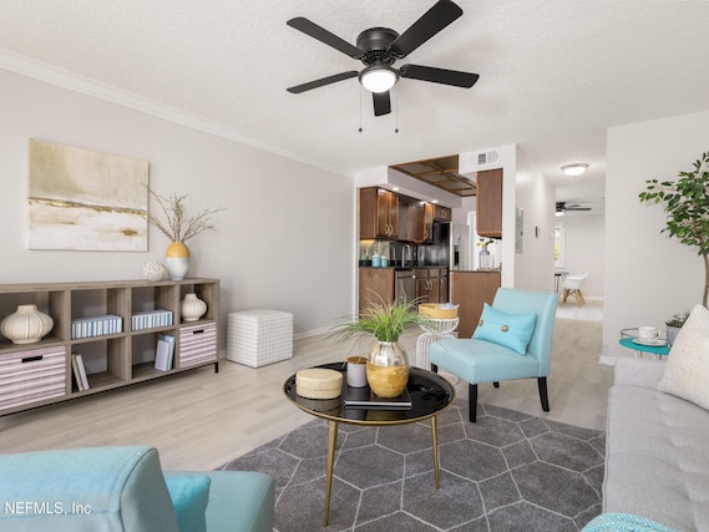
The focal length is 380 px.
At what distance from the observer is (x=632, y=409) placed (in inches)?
66.6

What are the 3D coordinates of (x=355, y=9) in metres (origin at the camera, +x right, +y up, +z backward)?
(0.01, 1.50, -2.21)

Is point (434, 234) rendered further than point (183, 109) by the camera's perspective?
Yes

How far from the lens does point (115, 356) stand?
3086 mm

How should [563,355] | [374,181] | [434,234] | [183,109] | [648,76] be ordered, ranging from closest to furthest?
[648,76], [183,109], [563,355], [374,181], [434,234]

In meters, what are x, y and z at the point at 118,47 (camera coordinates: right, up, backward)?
(-1.62, 1.50, -2.60)

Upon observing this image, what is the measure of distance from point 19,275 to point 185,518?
9.99 feet

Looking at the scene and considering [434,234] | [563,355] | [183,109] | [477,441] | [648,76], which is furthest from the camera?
[434,234]

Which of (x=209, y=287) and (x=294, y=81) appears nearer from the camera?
(x=294, y=81)

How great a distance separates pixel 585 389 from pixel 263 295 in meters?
3.42

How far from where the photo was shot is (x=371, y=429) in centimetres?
240

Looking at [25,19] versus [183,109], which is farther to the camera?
[183,109]

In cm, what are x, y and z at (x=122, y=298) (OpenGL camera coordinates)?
(-184, -26, -299)

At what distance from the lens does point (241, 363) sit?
3.92 m

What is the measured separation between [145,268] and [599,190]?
7.94 m

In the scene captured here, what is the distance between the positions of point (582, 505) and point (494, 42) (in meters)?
2.66

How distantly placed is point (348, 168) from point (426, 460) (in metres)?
4.61

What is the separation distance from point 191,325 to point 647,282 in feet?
14.7

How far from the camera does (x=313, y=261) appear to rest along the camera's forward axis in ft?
17.4

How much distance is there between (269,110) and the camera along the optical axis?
365 centimetres

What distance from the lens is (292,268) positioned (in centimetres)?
496

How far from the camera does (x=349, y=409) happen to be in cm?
162

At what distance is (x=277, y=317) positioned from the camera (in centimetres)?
399
